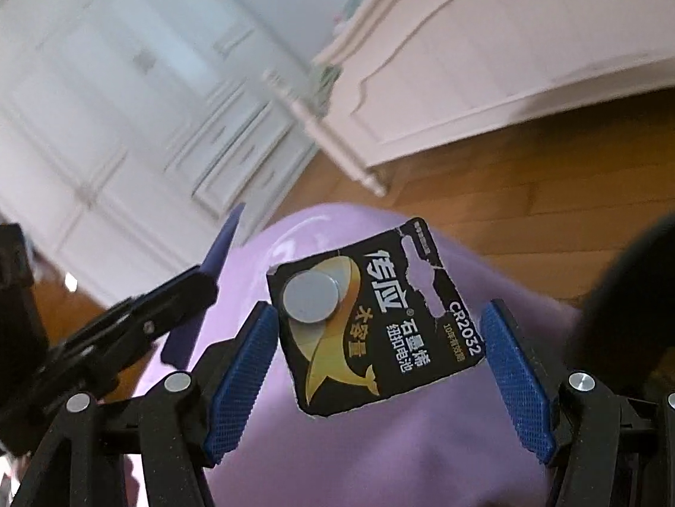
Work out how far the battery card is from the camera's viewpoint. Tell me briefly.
The camera is 12.0 centimetres from the battery card.
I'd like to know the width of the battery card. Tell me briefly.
roughly 6.4 centimetres
